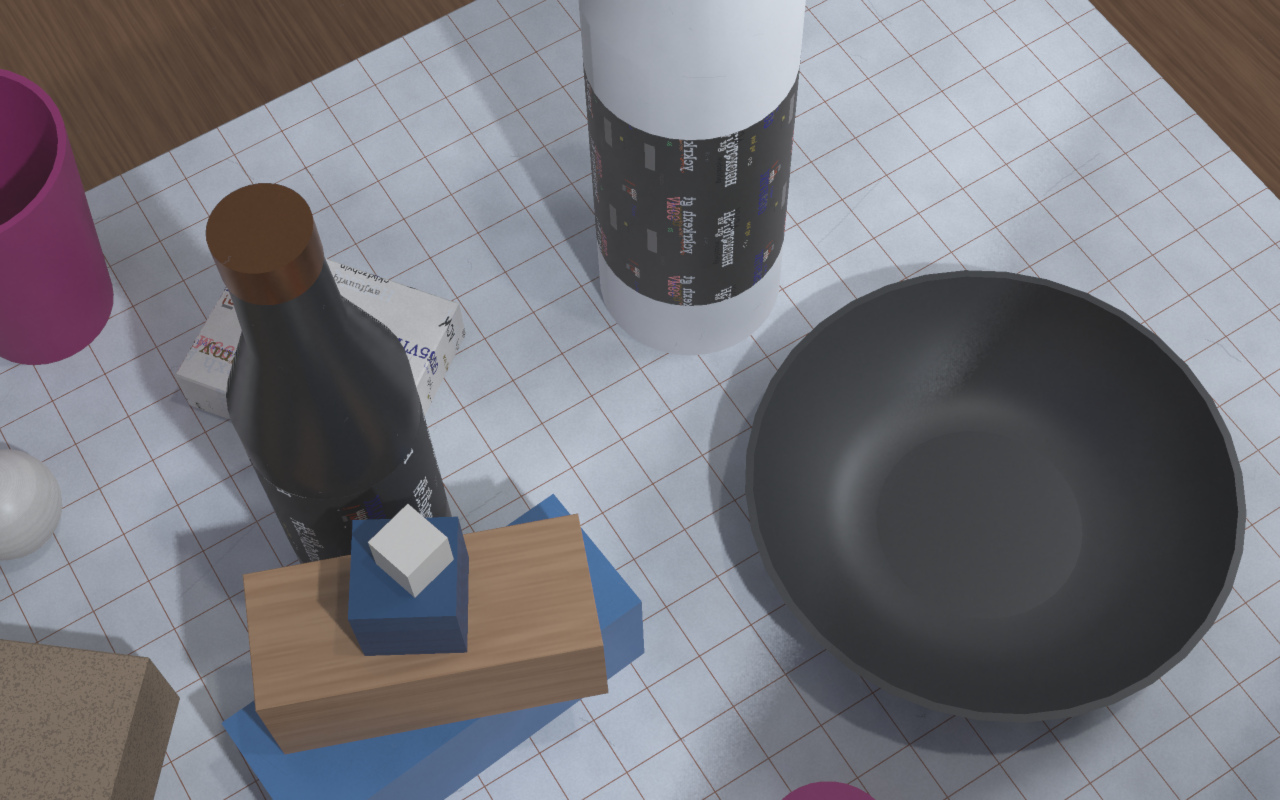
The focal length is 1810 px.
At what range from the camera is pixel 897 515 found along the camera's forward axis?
2.318 ft

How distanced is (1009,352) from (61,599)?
0.384m

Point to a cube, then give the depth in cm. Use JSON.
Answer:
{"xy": [411, 550], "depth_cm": 54.3}

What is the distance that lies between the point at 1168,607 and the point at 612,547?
0.689ft

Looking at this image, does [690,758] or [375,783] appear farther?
[690,758]

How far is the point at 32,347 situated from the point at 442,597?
0.271 metres

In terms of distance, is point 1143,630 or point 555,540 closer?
point 555,540

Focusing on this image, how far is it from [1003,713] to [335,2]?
1.370 meters

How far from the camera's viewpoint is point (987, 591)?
691 mm

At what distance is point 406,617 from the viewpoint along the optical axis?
55.1 cm

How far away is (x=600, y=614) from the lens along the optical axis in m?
0.637

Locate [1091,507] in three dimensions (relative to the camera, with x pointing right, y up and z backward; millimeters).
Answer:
(176, -42, -706)

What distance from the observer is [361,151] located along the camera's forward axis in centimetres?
79.7

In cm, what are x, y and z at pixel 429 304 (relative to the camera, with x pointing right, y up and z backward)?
(-8.5, 3.8, -72.9)

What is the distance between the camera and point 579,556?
1.952 feet

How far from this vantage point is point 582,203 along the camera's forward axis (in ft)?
2.565

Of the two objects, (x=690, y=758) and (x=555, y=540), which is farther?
(x=690, y=758)

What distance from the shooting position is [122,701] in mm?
633
